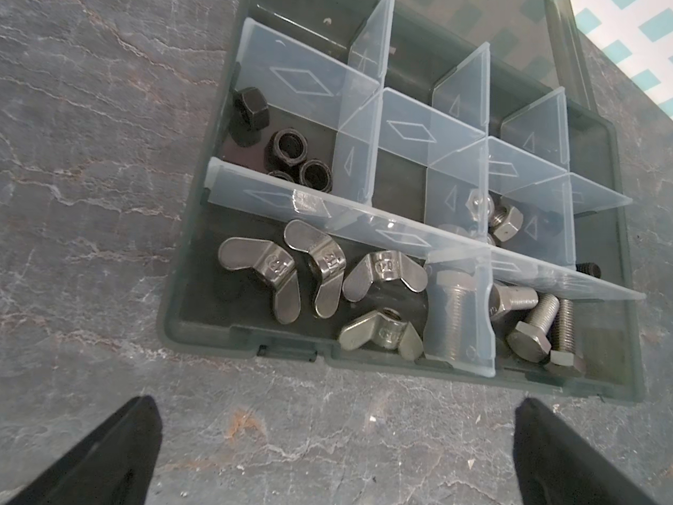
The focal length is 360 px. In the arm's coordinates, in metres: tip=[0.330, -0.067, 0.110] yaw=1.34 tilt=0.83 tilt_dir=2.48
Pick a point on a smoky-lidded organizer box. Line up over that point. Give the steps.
Smoky-lidded organizer box: at (433, 117)
Going straight down, the gripper lands at: (243, 373)
Error right in the picture ≈ 0.087 m
Error up in the picture ≈ 0.127 m
Picture right, in the arm's axes = (cos(yaw), sin(yaw)) = (cos(1.34), sin(1.34)) = (0.229, 0.973)
Picture up, in the arm's axes = (-sin(yaw), cos(yaw)) = (-0.973, 0.229)
Move = error right · picture right + error up · picture up = 0.087 · (0.229, 0.973) + 0.127 · (-0.973, 0.229) = (-0.104, 0.114) m
Target = tip + move = (0.330, -0.067) + (-0.104, 0.114) = (0.226, 0.047) m
Distance to move = √((-0.104)² + 0.114²) = 0.154 m
Lined up before the move (within 0.02 m)? 0.154 ≥ 0.02, so no
